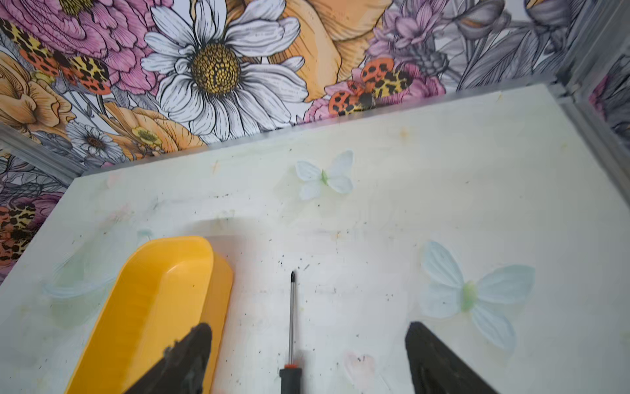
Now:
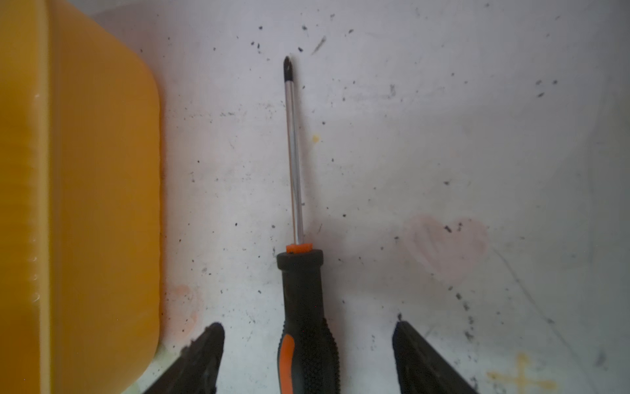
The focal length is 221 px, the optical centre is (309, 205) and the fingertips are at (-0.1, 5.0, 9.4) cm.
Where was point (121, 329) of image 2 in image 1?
out of view
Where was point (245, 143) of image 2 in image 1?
[270, 307]
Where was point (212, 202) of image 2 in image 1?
[248, 337]
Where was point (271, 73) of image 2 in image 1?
[285, 276]
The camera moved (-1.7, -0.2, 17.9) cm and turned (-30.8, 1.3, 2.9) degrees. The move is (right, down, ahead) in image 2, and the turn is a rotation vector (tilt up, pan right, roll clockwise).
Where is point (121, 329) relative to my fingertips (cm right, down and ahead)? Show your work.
Match in image 1: out of view, so can't triangulate
Depth ≈ 12.4 cm
Right of the camera ≈ -10.6 cm
Down from the camera ≈ 6.5 cm
Offset = (right, down, depth) - fingertips = (-10.6, 6.5, 12.4) - (-0.1, 5.0, 9.4) = (-10.5, 1.5, 3.0) cm
Between the fingers? no
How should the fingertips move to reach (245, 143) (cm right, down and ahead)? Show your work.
Match in image 1: (270, 307)
Lens distortion: small, but non-square pixels can throw off triangulation
Depth ≈ 14.0 cm
Right of the camera ≈ -4.1 cm
Down from the camera ≈ -3.7 cm
Offset = (right, down, depth) - fingertips = (-4.1, -3.7, 14.0) - (-0.1, 5.0, 9.4) = (-4.0, -8.7, 4.6) cm
Between the fingers? no
